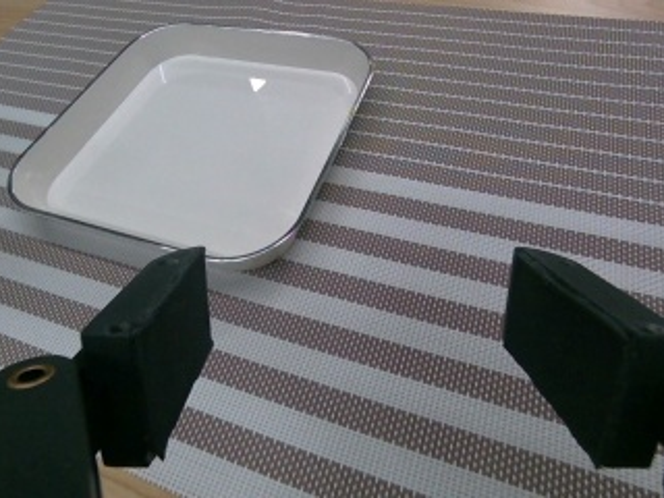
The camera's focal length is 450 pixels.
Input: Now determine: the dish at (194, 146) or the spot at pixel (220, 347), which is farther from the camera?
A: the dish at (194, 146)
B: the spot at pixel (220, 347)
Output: A
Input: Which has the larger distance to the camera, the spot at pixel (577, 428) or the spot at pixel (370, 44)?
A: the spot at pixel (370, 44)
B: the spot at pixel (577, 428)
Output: A
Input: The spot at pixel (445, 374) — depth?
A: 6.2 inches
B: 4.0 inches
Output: A
